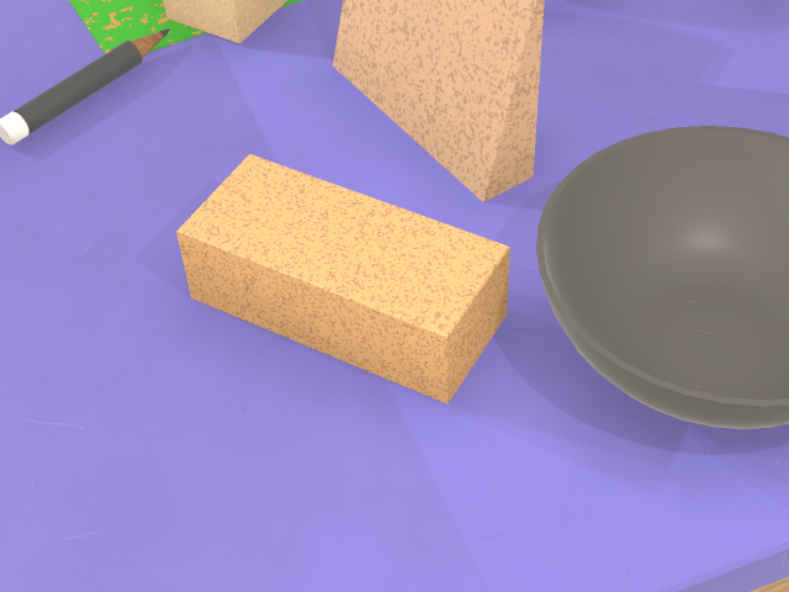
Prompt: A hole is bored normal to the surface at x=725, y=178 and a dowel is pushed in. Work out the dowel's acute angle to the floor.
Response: 26 degrees

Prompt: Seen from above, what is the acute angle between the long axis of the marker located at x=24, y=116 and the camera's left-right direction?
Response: 49 degrees

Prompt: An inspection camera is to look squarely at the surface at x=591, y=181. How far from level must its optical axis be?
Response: 15 degrees

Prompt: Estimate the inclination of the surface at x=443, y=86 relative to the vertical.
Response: 14 degrees

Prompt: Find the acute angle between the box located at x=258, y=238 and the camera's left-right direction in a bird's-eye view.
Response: 29 degrees

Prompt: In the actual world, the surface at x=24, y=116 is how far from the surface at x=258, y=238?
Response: 18.7 cm

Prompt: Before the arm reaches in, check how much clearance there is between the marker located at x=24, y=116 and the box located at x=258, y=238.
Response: 13.8 cm

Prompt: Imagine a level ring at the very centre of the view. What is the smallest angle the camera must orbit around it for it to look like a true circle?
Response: 43 degrees

